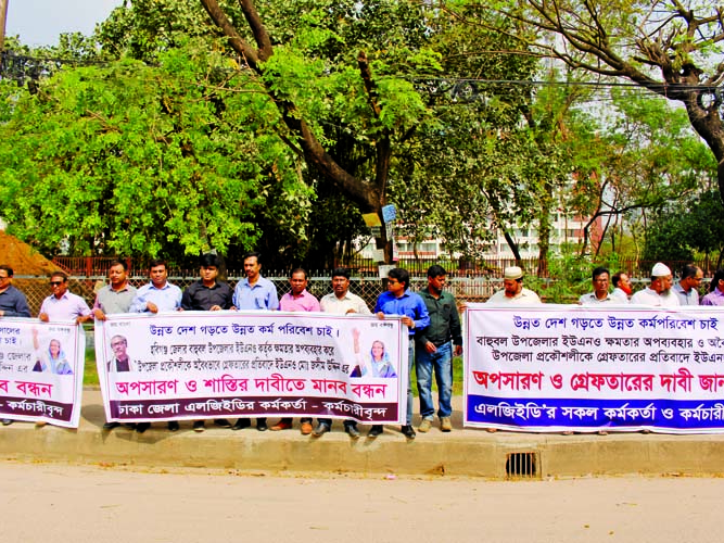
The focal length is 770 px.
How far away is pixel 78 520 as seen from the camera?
522 cm

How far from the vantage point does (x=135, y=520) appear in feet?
17.1

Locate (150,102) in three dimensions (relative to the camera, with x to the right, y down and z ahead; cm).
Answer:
(-377, -300, 1360)

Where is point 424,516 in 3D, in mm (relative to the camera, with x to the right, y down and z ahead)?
(447, 1740, 5450)

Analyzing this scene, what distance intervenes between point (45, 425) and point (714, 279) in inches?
289

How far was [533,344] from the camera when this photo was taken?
7.00m

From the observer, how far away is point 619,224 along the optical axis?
177 feet

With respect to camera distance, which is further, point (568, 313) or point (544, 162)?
point (544, 162)

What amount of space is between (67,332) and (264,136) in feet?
26.3

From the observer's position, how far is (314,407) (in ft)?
23.0

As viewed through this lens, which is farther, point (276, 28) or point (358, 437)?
point (276, 28)

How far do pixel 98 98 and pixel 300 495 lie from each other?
10.2m

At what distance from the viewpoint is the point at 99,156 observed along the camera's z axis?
14502 millimetres

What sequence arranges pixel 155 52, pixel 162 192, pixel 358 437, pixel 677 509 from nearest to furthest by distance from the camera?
1. pixel 677 509
2. pixel 358 437
3. pixel 162 192
4. pixel 155 52

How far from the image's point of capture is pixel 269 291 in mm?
7659

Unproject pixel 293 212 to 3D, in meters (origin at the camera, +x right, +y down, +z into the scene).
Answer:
(-1.69, -1.47, 18.97)

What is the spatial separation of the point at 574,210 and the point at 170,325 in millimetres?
26361

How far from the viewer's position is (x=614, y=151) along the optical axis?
33965mm

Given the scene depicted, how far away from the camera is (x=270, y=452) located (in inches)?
268

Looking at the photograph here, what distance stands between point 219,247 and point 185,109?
2.63 m

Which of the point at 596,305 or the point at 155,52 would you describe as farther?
the point at 155,52

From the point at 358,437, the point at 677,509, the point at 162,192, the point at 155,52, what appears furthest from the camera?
the point at 155,52

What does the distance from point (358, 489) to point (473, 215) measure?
1517 cm
